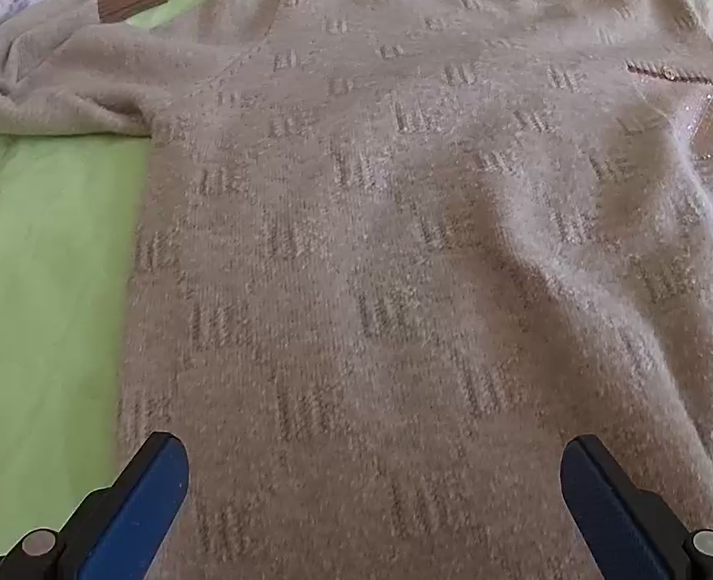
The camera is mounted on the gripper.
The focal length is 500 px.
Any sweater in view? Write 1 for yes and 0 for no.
1
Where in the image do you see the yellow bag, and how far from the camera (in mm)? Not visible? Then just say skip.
skip
